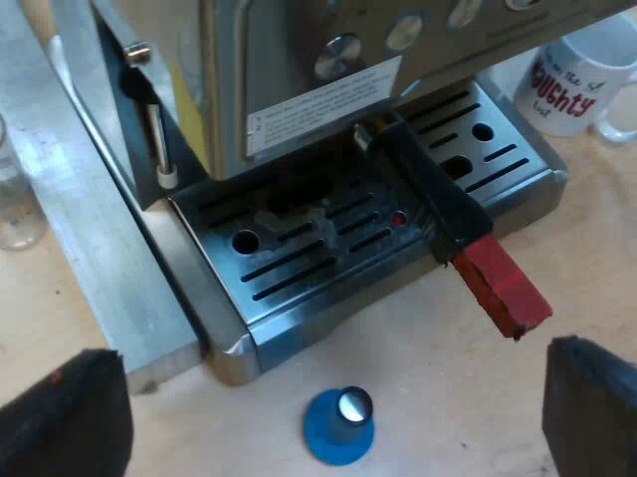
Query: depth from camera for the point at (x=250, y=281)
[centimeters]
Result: 41.0 centimeters or so.
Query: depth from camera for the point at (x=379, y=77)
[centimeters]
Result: 24.5 centimeters or so.
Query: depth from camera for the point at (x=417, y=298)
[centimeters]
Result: 48.6 centimeters or so.
